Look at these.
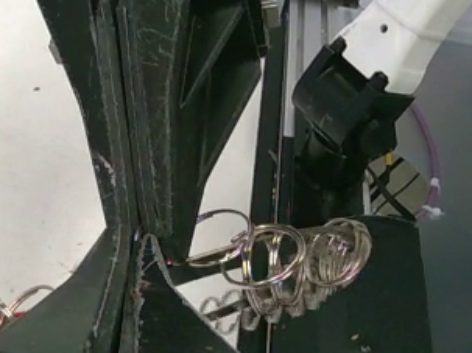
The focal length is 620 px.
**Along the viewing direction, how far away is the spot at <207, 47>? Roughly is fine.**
Roughly 17 cm from the viewpoint.

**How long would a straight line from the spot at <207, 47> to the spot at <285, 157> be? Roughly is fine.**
roughly 47 cm

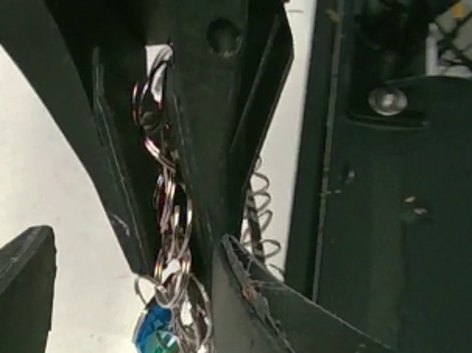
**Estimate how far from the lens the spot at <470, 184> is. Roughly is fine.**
The spot at <470, 184> sits about 55 cm away.

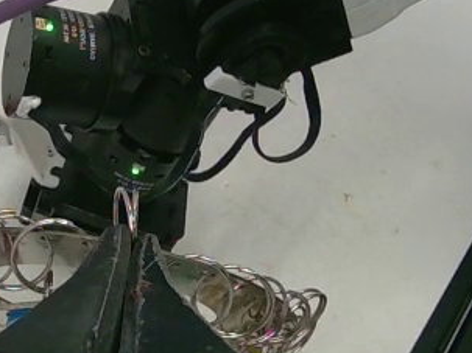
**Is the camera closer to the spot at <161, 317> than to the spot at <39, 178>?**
Yes.

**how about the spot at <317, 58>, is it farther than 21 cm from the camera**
Yes.

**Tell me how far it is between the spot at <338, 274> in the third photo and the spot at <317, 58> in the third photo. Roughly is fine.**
I get 28 cm.

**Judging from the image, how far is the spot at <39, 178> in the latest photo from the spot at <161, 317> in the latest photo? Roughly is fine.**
Estimated: 26 cm.

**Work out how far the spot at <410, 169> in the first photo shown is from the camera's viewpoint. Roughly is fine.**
Somewhere near 65 cm.

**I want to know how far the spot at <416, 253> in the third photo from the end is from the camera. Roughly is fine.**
59 cm.

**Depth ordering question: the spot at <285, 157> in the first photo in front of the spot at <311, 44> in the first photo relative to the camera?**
Yes.

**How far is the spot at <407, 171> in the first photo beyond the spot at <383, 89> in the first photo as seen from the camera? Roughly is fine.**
15 cm.

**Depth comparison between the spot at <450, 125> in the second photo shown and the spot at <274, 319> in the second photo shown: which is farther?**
The spot at <450, 125> in the second photo shown, by depth.

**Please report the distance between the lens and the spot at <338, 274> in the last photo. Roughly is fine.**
It's roughly 51 cm from the lens.

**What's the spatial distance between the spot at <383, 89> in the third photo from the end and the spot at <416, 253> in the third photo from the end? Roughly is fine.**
Approximately 17 cm.

